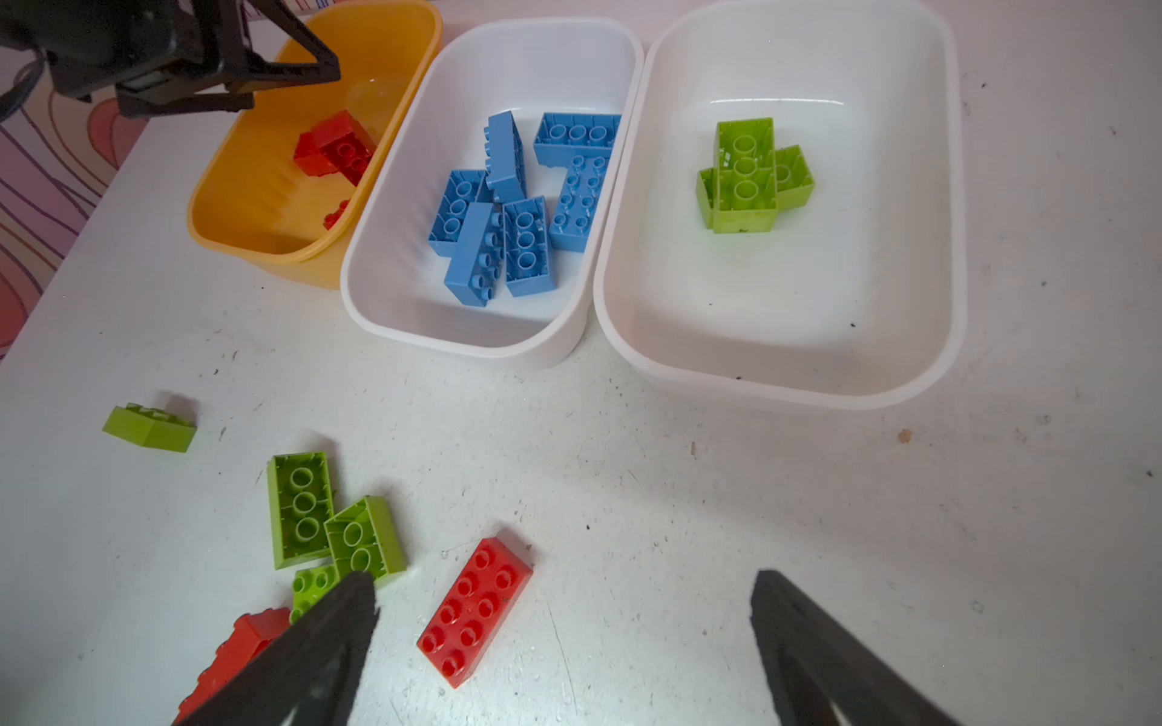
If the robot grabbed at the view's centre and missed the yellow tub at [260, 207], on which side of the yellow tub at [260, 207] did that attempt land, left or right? Right.
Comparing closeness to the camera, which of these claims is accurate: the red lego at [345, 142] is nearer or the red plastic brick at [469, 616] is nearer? The red plastic brick is nearer.
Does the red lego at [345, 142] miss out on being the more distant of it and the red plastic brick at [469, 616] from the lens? No.
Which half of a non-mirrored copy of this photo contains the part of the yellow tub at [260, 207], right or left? Left.
